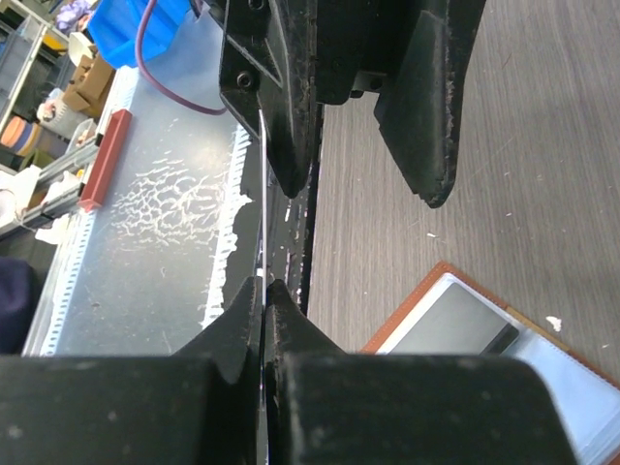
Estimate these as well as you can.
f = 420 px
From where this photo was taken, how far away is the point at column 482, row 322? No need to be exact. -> 0.29 m
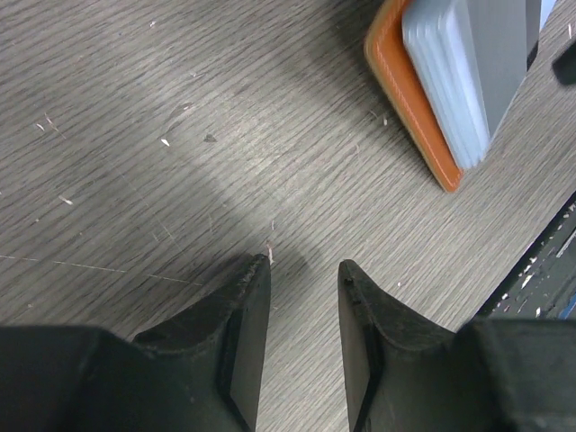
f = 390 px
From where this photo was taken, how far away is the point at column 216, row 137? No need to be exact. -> 0.14 m
